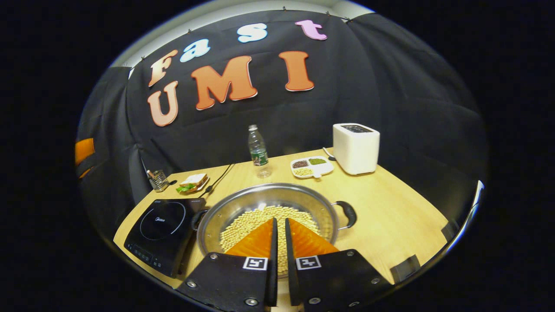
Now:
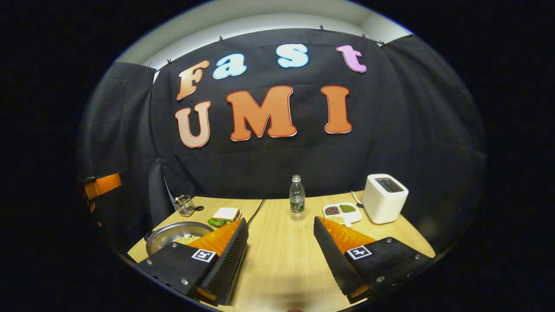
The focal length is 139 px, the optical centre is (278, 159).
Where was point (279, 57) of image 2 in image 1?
[240, 35]
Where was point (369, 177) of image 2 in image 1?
[335, 125]
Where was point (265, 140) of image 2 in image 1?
[229, 105]
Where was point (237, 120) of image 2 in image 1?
[201, 91]
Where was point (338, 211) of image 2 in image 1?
[307, 164]
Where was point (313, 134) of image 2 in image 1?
[274, 94]
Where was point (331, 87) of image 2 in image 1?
[289, 52]
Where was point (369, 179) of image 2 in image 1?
[334, 126]
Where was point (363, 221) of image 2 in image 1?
[335, 172]
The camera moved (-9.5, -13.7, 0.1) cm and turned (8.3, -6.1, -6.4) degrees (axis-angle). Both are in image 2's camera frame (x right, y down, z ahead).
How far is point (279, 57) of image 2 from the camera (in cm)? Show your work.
In image 1: (240, 35)
Lens distortion: too large to triangulate
Depth by eye: about 60.9 cm
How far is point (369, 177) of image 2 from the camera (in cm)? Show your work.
In image 1: (335, 125)
Lens distortion: too large to triangulate
Depth by eye: about 50.1 cm
